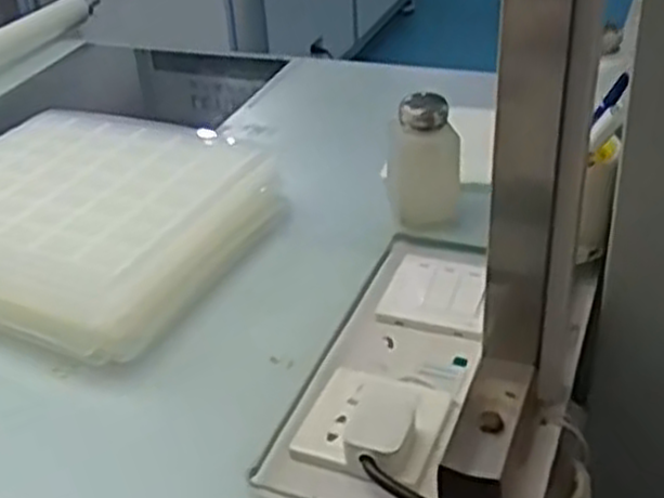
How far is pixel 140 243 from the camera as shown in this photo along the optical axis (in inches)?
26.56

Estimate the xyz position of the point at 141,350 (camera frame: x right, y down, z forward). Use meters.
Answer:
(-0.140, 0.074, 0.632)

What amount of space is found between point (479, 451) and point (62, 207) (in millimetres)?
408

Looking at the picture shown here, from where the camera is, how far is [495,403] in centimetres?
55.4

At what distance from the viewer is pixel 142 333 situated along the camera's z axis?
0.630 metres

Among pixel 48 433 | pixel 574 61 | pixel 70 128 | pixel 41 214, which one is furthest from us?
pixel 70 128

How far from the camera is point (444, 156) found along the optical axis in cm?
75.3

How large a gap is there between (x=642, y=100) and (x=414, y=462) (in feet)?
0.945

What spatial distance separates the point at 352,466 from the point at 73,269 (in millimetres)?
281

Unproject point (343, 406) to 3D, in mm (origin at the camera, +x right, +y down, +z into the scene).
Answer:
(8, 106, 585)

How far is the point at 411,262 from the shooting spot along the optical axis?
2.431ft

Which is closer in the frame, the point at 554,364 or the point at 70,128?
the point at 554,364

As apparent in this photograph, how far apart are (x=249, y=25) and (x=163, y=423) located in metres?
2.187

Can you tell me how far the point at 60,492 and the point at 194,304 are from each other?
171 mm

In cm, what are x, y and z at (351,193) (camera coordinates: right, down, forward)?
(2.4, -6.8, 106.9)

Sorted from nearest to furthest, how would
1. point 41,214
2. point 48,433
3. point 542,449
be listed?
point 542,449, point 48,433, point 41,214

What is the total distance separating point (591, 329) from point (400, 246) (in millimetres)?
172

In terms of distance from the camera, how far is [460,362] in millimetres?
637

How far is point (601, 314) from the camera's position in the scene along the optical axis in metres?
0.689

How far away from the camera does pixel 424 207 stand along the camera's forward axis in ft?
2.528

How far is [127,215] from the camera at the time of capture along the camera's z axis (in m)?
0.705

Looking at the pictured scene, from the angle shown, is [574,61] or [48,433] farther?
[48,433]

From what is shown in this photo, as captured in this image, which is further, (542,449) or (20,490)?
(20,490)
